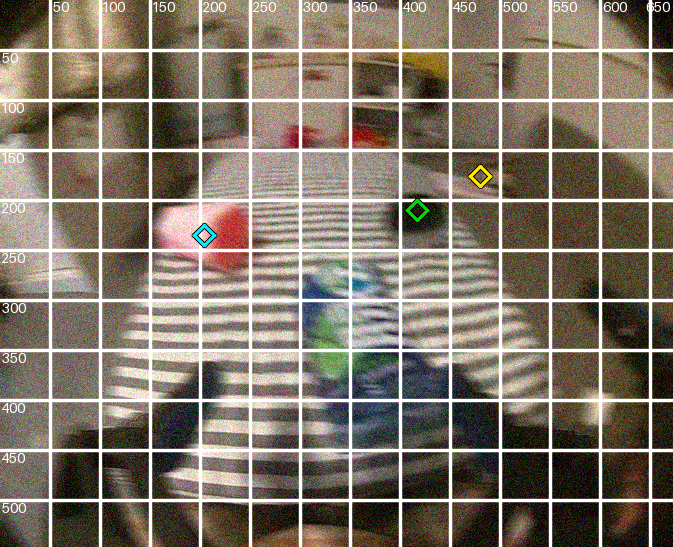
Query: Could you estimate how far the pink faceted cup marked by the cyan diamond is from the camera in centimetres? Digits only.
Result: 21.8
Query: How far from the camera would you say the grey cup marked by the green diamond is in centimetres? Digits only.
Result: 32.6
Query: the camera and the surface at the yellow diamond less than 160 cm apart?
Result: Yes.
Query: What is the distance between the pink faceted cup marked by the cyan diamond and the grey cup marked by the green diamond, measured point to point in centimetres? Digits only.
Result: 25.3
